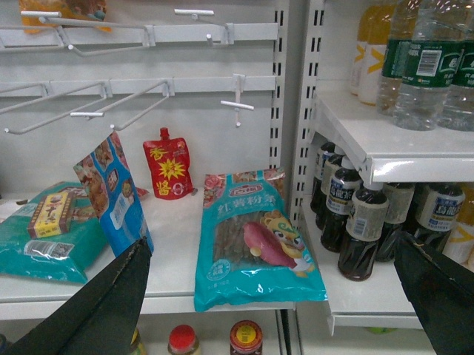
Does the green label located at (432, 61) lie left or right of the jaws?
right
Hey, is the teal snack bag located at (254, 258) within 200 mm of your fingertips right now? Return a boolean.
false
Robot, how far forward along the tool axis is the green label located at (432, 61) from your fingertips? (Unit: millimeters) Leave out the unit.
338
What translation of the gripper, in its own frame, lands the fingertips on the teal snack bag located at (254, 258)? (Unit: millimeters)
right 10, down 284, forward 282
